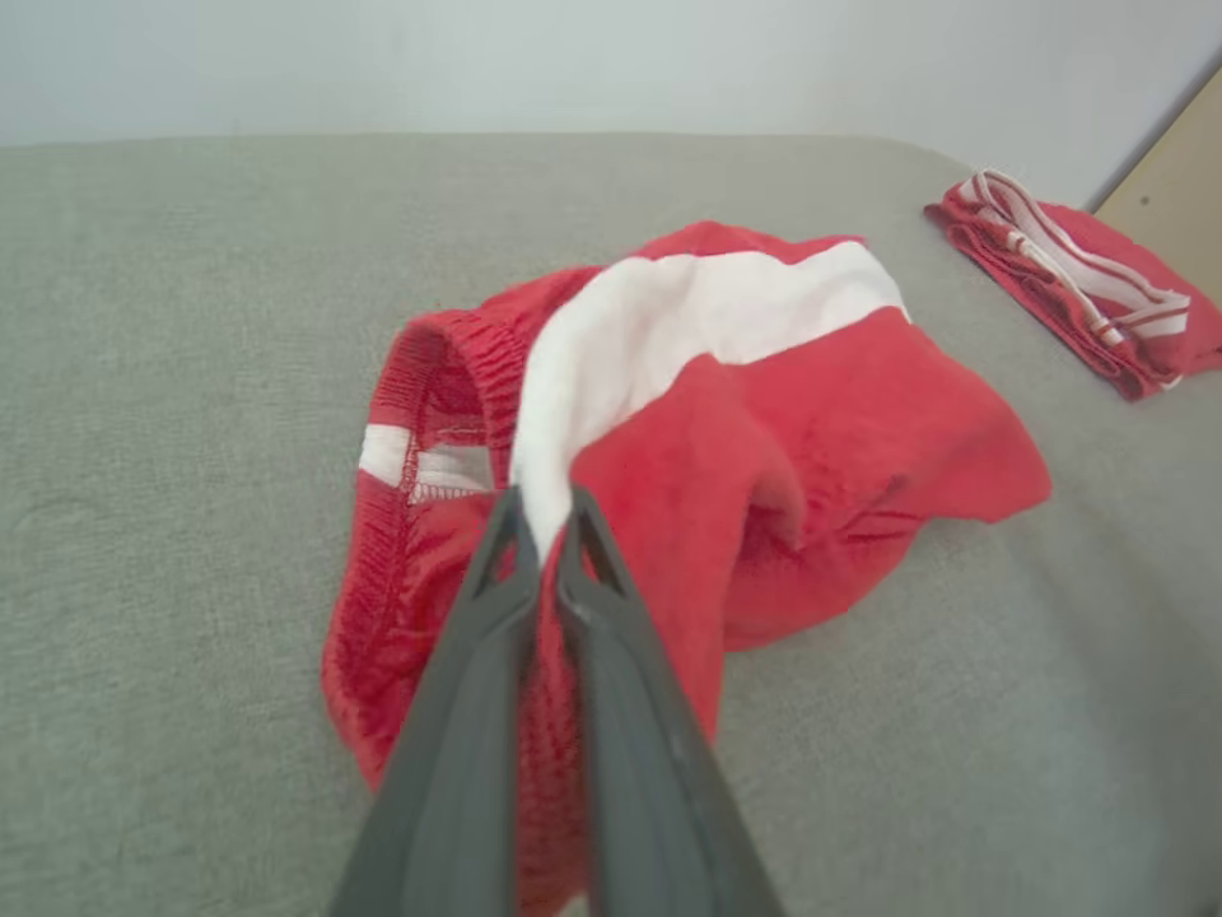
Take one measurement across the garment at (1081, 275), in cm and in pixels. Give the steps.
Real size ~ 17.4 cm
Edge pixels: (968, 179), (1196, 373)
Apparent size = sqrt((1196 - 968)**2 + (373 - 179)**2) = 299 px
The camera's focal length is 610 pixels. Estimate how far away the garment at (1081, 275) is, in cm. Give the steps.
Distance = focal length * real size / apparent size = 610 * 17.4 / 299 = 35.5 cm
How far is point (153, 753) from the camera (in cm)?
14.7
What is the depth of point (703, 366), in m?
0.163
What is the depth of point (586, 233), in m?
0.312
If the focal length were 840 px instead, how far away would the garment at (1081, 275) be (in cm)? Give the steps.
Distance = focal length * real size / apparent size = 840 * 17.4 / 299 = 48.9 cm
